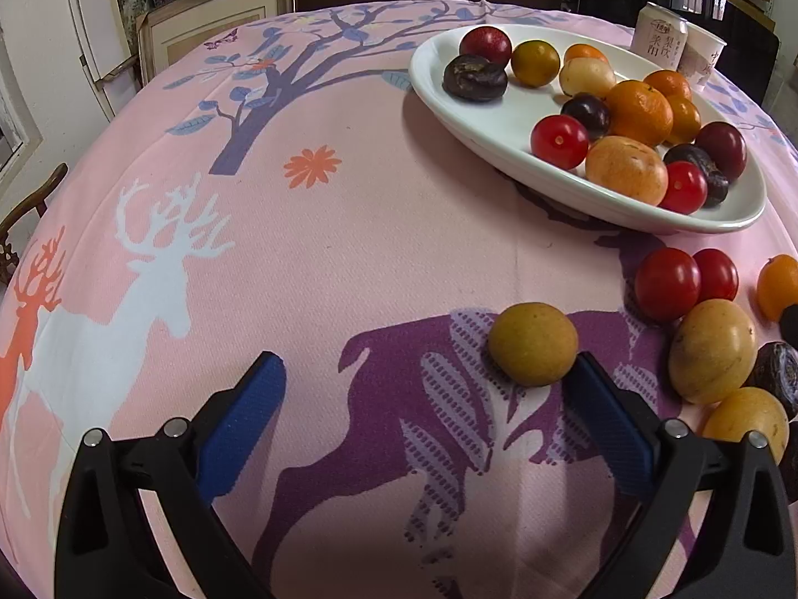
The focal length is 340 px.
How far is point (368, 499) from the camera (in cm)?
8.7
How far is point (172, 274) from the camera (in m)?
0.132
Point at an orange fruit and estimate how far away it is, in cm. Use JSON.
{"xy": [641, 114], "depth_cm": 15.8}
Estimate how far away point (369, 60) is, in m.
0.256
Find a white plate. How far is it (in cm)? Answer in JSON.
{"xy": [515, 111], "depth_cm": 20.0}
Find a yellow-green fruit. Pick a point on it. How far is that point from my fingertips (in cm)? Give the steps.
Where the fingertips would meet: at (424, 350), depth: about 13.1 cm
Yellow-green fruit: at (533, 342), depth: about 9.6 cm
Forward = object depth - fingertip depth = 9.6 - 13.1 = -3.5 cm
Right of the fingertips: about 3.3 cm
Down from the fingertips: about -1.1 cm
Straight-line distance = sqrt(forward^2 + right^2 + down^2) = sqrt((-3.5)^2 + 3.3^2 + (-1.1)^2) = 4.9 cm
